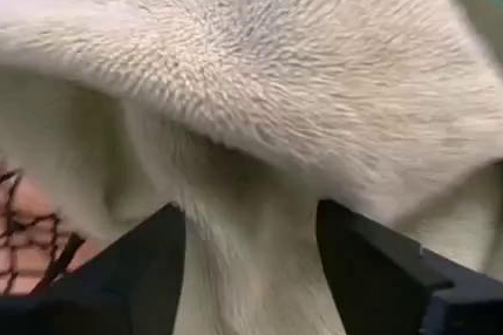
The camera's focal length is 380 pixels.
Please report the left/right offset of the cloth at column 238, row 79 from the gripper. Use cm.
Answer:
To be in line with the cloth, the fingertips should slide 0.6 centimetres left.
